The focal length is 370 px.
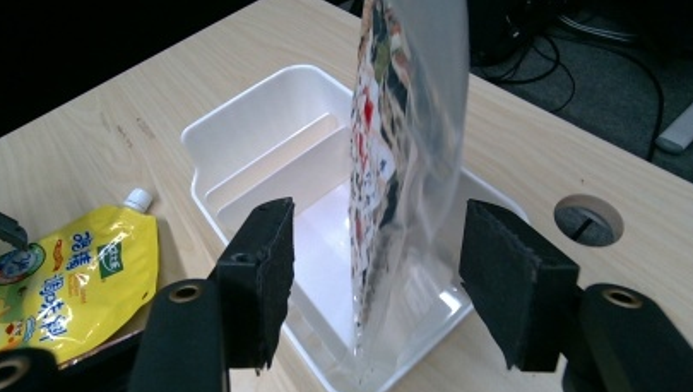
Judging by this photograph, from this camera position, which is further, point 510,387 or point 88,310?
point 88,310

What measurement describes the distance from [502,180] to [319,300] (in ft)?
0.623

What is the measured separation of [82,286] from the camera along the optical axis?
0.304 metres

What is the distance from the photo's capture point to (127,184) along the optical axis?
15.45 inches

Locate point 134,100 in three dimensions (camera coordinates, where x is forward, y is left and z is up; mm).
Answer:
(477, 275, 124)

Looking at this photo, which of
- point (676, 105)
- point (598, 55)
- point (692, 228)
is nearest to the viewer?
point (692, 228)

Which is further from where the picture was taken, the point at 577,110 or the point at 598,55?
the point at 598,55

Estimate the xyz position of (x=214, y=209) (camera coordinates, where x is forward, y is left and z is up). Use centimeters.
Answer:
(29.5, 10.5, -1.1)

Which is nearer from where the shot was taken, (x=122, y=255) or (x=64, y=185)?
(x=122, y=255)

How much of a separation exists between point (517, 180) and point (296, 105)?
20.7cm

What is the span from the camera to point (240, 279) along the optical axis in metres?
0.067

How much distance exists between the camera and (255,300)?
0.224 feet

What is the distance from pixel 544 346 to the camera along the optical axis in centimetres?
7.2

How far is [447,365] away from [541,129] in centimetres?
23.9

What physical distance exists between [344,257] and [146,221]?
0.627 feet

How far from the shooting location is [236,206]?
0.915ft

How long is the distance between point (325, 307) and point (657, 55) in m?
1.583

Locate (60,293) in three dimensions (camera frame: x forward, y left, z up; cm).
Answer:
(29.8, 23.3, -8.0)

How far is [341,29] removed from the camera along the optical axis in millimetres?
502

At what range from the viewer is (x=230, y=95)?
0.455m

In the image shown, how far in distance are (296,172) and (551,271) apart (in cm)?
24.8

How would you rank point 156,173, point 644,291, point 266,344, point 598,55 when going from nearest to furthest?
point 266,344 → point 644,291 → point 156,173 → point 598,55

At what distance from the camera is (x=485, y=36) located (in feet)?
4.321
